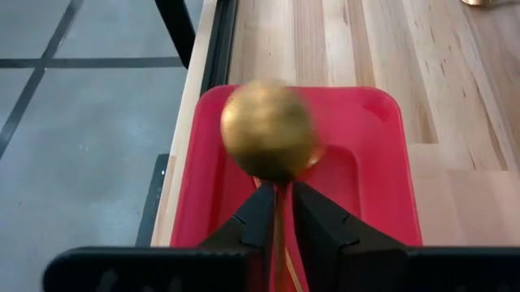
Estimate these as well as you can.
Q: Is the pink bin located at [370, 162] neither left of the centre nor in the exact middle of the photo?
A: yes
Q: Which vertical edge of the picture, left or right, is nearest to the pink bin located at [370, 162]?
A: right
